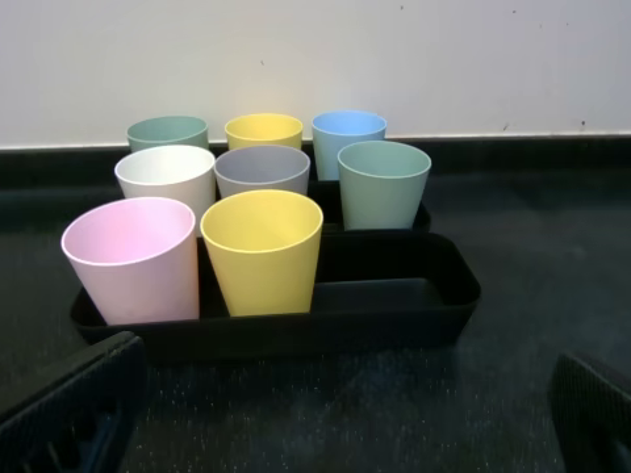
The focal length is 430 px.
the pink cup located at (129,248), width
[cm] Digits only. 6.8
Is the width of the yellow cup located at (260,224) above 5cm? (Y/N) Y
Which one's further back, the pink cup located at (129,248) or the black tray located at (397,289)? black tray
Depth reading at the yellow cup located at (260,224) (cm)? Digits only. 29.6
